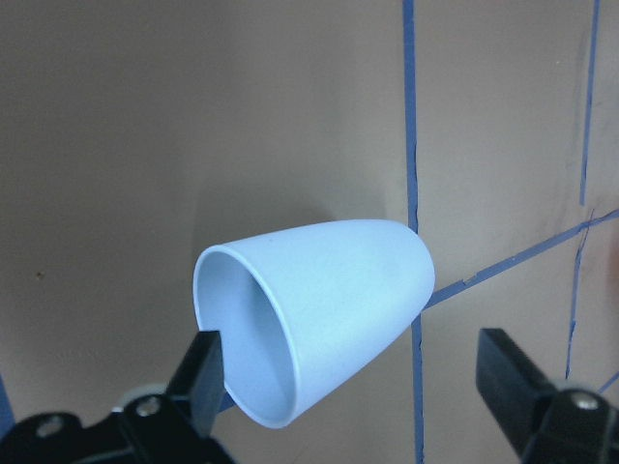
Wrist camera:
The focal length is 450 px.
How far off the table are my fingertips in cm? 9.1 centimeters
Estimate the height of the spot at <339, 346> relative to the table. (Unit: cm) 7.7 centimeters
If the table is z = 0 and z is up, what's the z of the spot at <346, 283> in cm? 6.7 centimeters
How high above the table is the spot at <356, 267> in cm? 6.2 centimeters
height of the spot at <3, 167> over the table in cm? 0.0 centimeters
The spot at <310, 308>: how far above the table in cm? 7.2 centimeters
